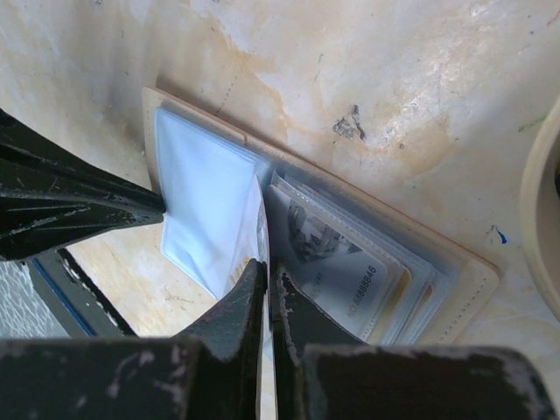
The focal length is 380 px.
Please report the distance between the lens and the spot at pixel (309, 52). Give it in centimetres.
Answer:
12.5 centimetres
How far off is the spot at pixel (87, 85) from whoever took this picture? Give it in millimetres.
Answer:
211 millimetres
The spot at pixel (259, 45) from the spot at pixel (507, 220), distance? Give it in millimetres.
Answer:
99 millimetres
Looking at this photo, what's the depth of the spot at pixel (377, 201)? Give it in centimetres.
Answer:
13.1 centimetres
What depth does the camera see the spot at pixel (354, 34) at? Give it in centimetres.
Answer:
11.4 centimetres
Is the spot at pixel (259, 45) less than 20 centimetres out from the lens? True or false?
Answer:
true
